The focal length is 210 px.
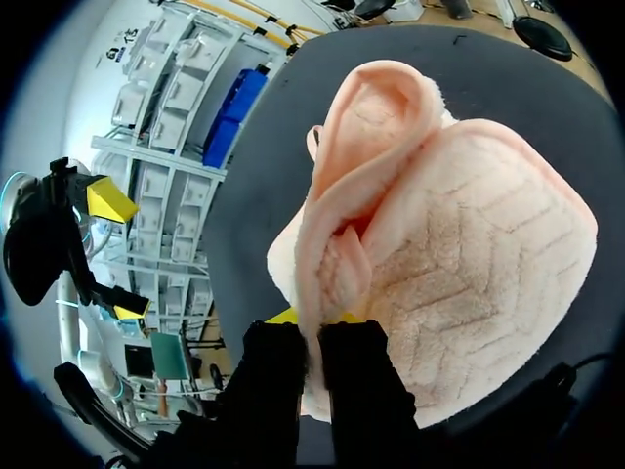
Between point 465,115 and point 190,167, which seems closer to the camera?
point 465,115

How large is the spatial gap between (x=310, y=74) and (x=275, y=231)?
285mm

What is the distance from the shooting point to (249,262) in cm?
33.2

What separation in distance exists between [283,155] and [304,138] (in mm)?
48

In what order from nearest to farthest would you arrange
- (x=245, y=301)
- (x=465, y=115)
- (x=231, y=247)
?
1. (x=465, y=115)
2. (x=245, y=301)
3. (x=231, y=247)

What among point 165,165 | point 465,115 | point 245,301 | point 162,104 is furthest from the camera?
point 165,165

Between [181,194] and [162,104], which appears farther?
[181,194]

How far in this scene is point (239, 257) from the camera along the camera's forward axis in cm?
36.5

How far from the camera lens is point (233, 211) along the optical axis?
0.42 m

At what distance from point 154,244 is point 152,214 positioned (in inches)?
16.77

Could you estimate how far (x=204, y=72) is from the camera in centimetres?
98.0

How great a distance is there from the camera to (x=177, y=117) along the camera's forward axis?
1.11 metres

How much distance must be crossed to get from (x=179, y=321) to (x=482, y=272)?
413.8cm

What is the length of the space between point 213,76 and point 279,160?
145.0 centimetres

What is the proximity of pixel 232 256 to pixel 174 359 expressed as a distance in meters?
1.35

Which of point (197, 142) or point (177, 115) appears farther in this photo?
point (197, 142)

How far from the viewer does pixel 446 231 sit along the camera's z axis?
97 mm

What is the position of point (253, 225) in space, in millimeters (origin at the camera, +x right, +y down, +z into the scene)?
(-108, -11, 337)

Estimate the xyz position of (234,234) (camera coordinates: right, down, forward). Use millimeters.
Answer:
(-169, 5, 399)

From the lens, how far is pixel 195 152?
1.58m

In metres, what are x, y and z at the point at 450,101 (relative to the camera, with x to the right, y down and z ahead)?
(0.112, -0.109, 0.119)

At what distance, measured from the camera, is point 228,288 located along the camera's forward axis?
39.8cm

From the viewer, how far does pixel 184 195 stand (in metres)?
1.61
